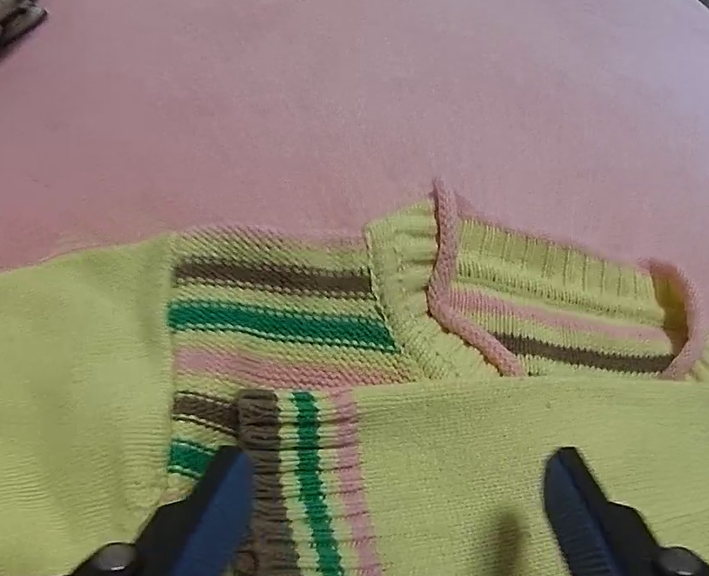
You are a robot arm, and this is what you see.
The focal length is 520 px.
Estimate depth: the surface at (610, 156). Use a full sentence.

Relative to the camera, the surface at (610, 156) sits at a depth of 0.278 metres.

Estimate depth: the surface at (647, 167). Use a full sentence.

Relative to the camera, the surface at (647, 167) sits at a depth of 0.282 metres.

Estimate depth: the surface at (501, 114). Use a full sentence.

Relative to the camera, the surface at (501, 114) sits at a depth of 0.277 metres.

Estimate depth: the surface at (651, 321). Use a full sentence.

Relative to the camera, the surface at (651, 321) sits at a depth of 0.195 metres.

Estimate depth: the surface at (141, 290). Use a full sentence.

Relative to the camera, the surface at (141, 290) sits at a depth of 0.146 metres.

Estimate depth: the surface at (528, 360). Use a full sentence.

Relative to the camera, the surface at (528, 360) sits at a depth of 0.172 metres.

